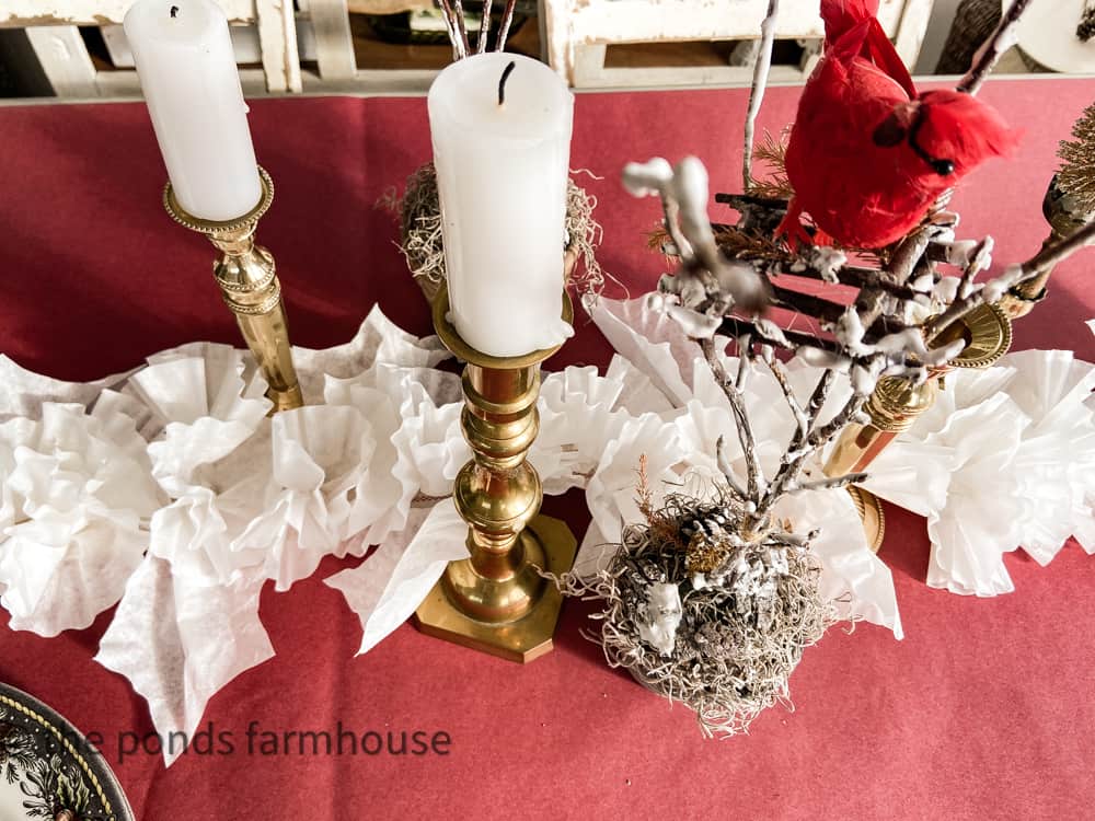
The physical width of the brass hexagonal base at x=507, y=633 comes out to 4 in.
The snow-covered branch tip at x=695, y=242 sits 19 in from the camera.
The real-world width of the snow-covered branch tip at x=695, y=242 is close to 1 in.
